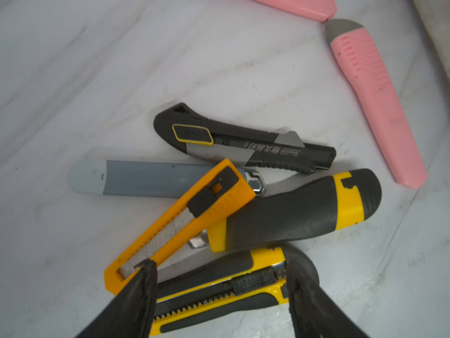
The distance from the fingertips to the yellow-black art knife @ [218, 295] is 7 centimeters.
